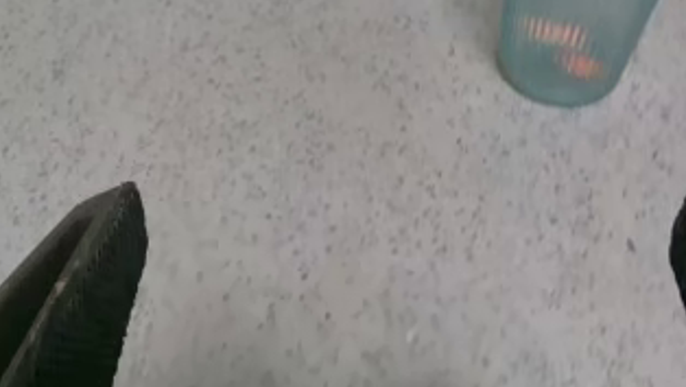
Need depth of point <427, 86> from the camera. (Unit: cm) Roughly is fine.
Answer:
~41 cm
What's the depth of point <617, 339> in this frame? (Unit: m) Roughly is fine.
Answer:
~0.31 m
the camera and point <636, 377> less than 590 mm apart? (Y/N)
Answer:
Y
